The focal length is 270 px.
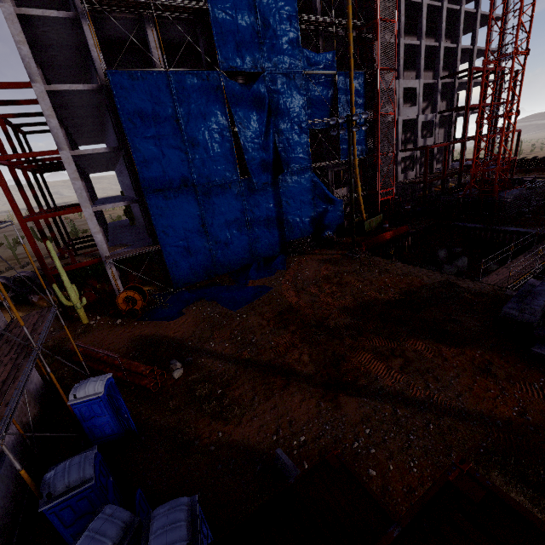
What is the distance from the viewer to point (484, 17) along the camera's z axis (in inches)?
1540

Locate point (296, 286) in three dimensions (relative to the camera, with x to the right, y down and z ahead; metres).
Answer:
(1.85, 1.07, 20.72)

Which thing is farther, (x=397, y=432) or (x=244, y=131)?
(x=244, y=131)

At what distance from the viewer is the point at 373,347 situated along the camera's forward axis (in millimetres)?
13383

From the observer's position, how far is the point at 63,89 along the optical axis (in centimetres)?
1842

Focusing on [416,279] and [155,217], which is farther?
[155,217]

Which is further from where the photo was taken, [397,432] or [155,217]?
[155,217]

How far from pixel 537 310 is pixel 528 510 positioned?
12.4m

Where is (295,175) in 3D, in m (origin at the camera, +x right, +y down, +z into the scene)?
(2.22, -9.49, 26.77)

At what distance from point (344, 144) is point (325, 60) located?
7532 mm

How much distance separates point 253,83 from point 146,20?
331 inches

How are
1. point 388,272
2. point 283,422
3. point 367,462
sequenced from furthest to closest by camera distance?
point 388,272, point 283,422, point 367,462

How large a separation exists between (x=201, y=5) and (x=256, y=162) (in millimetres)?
11103

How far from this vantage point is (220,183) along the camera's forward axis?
23.3m

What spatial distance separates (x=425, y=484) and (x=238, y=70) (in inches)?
1067

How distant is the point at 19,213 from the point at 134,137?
9.38 m

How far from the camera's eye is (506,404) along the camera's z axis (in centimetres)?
946

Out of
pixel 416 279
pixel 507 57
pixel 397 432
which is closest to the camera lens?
pixel 397 432

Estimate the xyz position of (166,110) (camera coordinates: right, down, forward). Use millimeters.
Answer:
(-7763, -11878, 19953)

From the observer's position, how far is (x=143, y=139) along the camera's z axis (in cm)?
1967

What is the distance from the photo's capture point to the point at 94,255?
74.8 ft

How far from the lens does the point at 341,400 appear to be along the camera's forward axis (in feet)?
34.9

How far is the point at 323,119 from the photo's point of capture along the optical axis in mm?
27422
